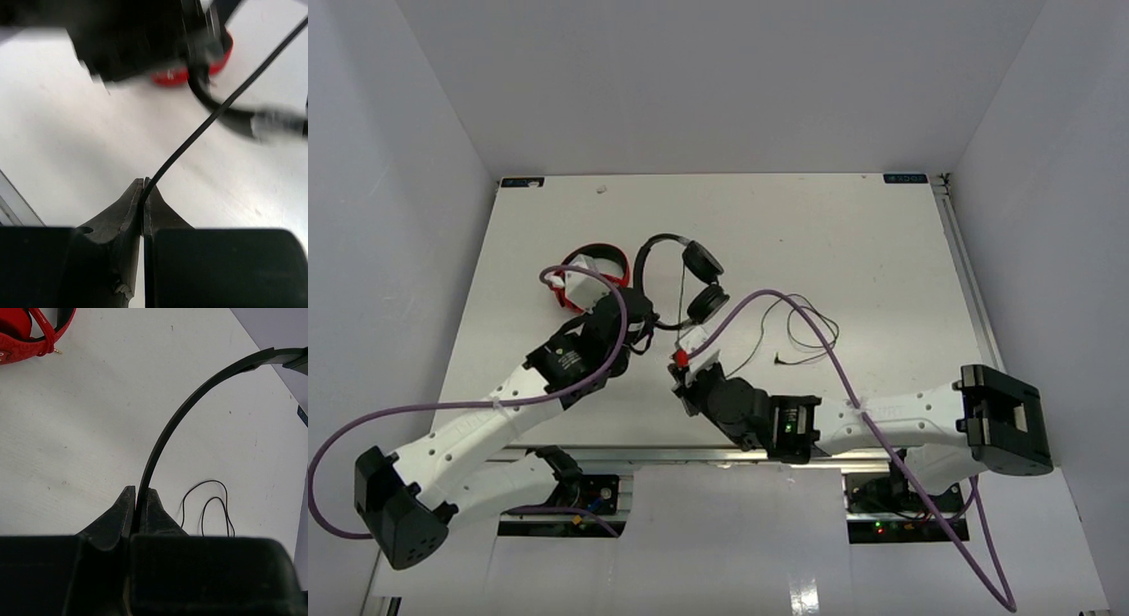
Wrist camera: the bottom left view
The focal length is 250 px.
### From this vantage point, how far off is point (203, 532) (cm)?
46.5

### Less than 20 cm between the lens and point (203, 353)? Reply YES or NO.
NO.

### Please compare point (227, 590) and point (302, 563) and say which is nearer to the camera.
point (227, 590)

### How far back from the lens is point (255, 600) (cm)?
2.9

